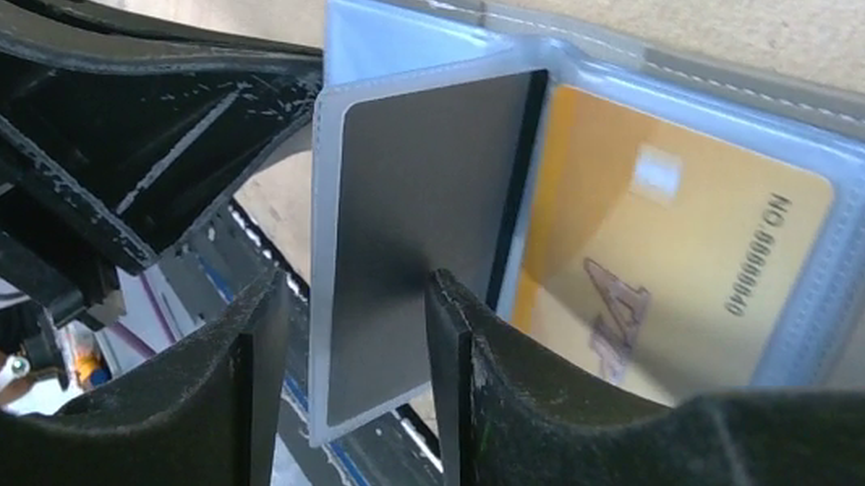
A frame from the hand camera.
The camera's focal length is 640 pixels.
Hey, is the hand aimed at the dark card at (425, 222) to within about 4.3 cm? yep
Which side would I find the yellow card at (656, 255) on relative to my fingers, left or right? right
